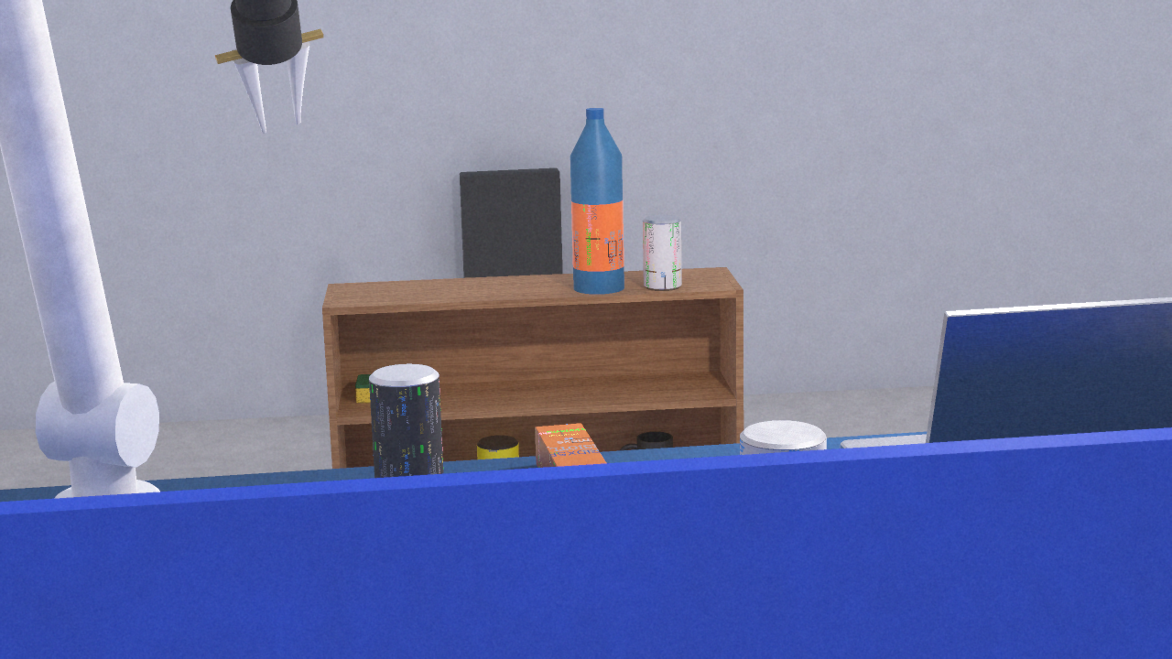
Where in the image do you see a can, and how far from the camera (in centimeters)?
(406,421), 166.1 centimeters

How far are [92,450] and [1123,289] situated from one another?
4126 mm

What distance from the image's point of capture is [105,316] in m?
1.56

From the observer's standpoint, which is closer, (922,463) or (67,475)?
(922,463)

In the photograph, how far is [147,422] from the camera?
1.61m

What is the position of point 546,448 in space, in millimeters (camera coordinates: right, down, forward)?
(-38, 115, 1715)

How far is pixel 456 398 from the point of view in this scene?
3.13 metres

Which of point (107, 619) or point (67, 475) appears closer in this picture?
point (107, 619)

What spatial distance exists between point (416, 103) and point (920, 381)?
1667mm

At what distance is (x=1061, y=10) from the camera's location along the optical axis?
16.272ft

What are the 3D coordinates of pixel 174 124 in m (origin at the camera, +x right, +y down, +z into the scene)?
(-1.119, -0.556, 4.836)

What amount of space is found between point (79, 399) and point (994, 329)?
79.4 cm

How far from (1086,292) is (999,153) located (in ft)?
1.64

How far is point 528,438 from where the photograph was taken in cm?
326.4

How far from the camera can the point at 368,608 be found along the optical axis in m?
0.94

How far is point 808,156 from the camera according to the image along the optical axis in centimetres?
500.4

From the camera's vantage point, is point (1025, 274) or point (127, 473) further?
point (1025, 274)

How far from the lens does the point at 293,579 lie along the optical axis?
0.94 metres
